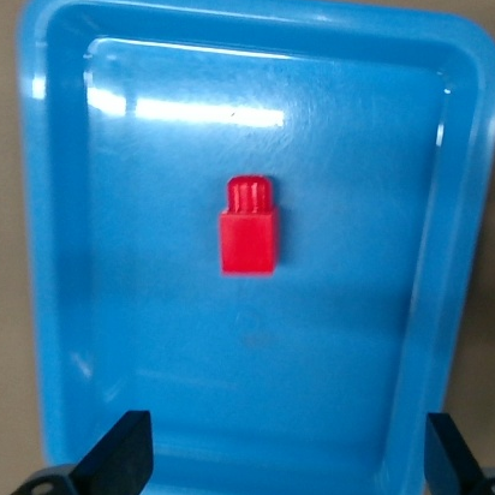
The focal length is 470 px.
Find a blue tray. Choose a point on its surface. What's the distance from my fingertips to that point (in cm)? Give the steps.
Where the fingertips would meet: pixel (288, 440), depth ≈ 16.4 cm
Blue tray: pixel (61, 272), depth ≈ 28.8 cm
Ahead = object depth - fingertip depth = 28.8 - 16.4 = 12.4 cm
Right of the fingertips ≈ -14.9 cm
Down from the fingertips ≈ -5.8 cm
Total distance = sqrt(ahead^2 + right^2 + down^2) = sqrt(12.4^2 + (-14.9)^2 + (-5.8)^2) = 20.2 cm
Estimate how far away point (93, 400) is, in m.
0.33
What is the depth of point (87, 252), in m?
0.30
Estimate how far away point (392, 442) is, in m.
0.33
